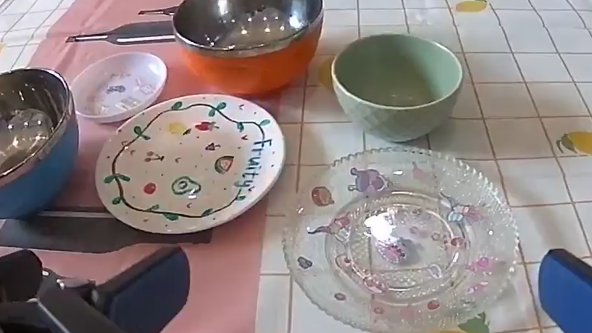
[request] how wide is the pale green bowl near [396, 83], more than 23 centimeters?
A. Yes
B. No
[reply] B.
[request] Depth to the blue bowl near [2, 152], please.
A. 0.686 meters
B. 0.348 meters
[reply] B.
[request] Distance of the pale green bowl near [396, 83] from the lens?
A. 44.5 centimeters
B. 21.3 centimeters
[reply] A.
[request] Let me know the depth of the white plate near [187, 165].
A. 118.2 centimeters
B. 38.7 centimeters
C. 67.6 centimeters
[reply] B.
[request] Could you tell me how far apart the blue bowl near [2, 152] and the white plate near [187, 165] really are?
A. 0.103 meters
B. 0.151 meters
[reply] B.
